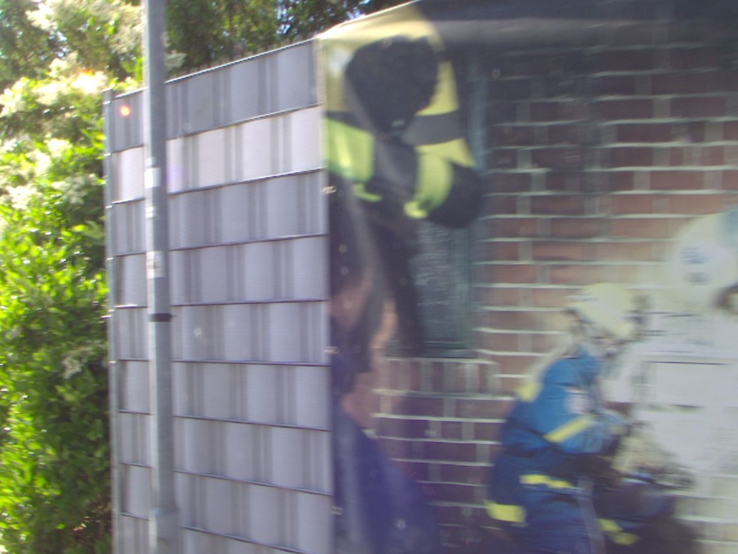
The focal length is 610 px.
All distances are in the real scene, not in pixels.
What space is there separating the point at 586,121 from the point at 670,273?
404 millimetres

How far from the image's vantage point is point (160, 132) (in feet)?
7.06

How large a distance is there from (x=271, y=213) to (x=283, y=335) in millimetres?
400

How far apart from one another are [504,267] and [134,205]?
145cm

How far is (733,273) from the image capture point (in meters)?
1.45

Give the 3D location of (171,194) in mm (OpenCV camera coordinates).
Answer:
(-708, -285, 2148)

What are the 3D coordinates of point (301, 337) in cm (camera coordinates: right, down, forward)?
(-23, 19, 201)

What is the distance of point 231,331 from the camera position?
210 centimetres

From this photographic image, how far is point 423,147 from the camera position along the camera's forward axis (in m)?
1.74

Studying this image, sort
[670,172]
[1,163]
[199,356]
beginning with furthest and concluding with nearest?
[1,163] → [199,356] → [670,172]

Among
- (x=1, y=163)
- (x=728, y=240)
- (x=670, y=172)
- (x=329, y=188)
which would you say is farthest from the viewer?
(x=1, y=163)

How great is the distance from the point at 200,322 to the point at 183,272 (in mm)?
192

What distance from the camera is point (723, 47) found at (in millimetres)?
1540

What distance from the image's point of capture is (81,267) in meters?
3.08

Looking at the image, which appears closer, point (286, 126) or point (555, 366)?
point (555, 366)

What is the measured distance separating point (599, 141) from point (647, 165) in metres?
0.17

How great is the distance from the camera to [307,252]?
201cm

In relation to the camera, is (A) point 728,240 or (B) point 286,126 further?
(B) point 286,126

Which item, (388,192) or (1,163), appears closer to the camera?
(388,192)

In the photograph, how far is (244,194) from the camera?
213cm

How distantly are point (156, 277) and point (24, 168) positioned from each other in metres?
1.89

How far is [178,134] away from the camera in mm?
2239

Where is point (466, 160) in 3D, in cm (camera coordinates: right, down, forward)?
(27, -31, 181)
